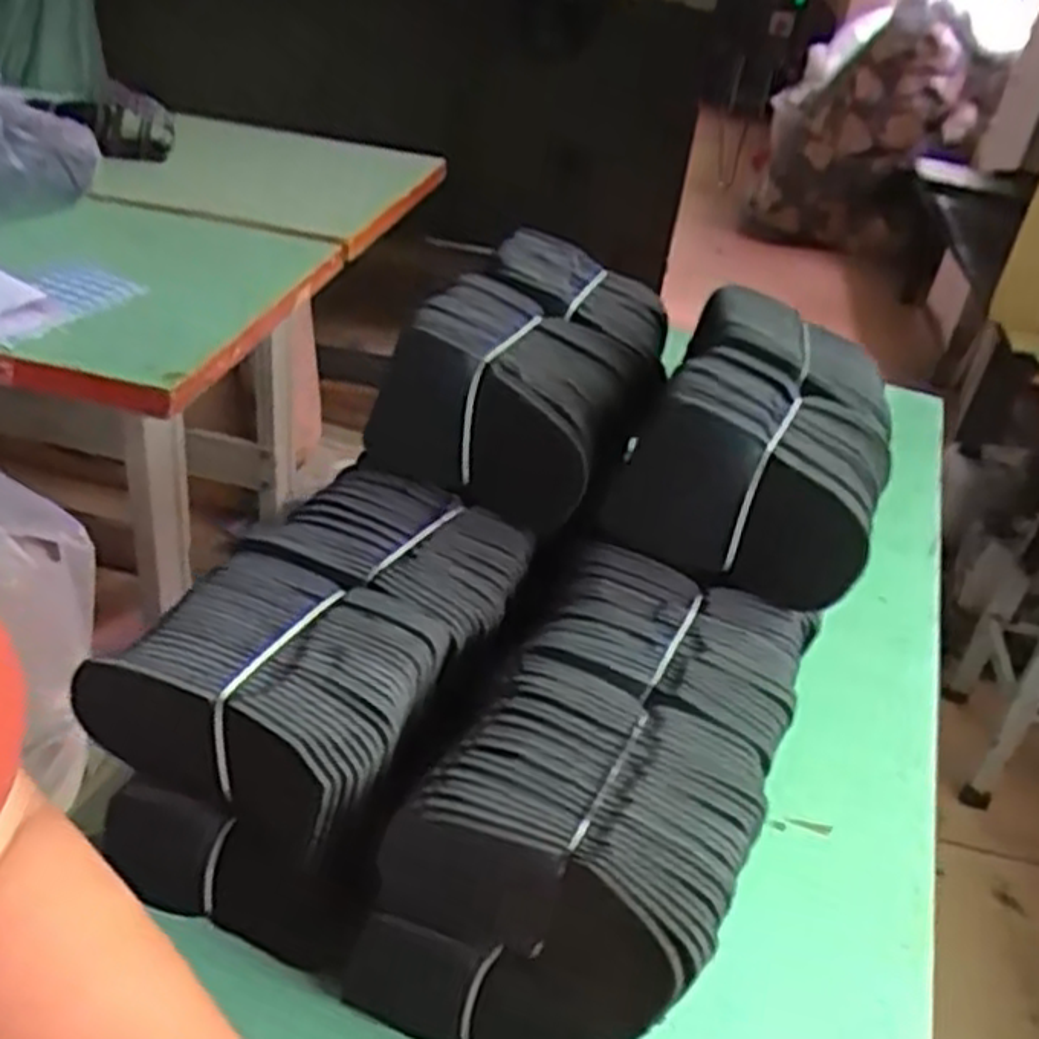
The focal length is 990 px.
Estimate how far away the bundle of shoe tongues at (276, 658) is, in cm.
56.3
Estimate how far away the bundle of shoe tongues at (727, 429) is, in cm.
65.8
